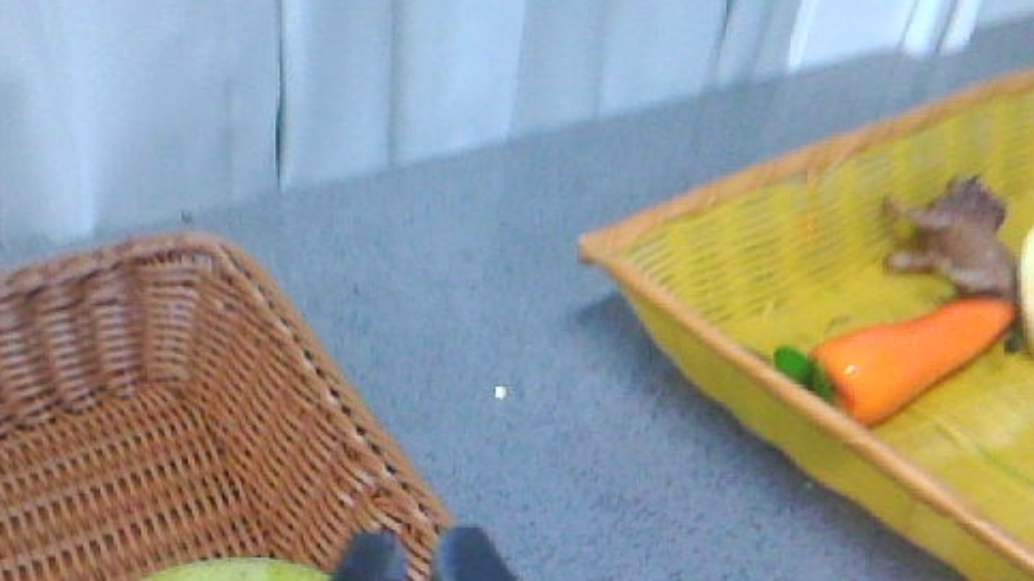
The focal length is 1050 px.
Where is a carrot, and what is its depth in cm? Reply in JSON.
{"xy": [876, 368], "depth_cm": 45.2}
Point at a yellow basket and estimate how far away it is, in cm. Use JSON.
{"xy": [763, 259], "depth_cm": 53.0}
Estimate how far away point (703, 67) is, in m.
0.750
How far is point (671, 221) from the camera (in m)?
0.496
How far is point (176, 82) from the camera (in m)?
0.529
